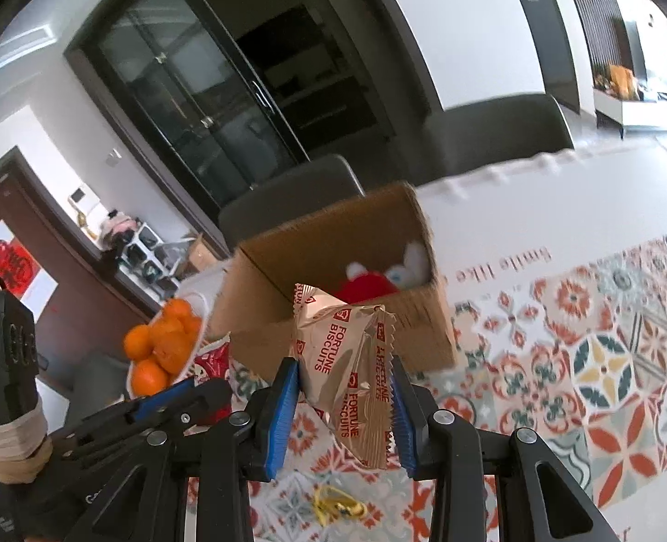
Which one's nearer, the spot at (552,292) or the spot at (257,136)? the spot at (552,292)
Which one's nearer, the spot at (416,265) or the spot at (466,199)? the spot at (416,265)
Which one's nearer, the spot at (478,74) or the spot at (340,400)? the spot at (340,400)
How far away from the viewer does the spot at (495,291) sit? 12.5 inches
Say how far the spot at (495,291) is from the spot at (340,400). 11.7 inches
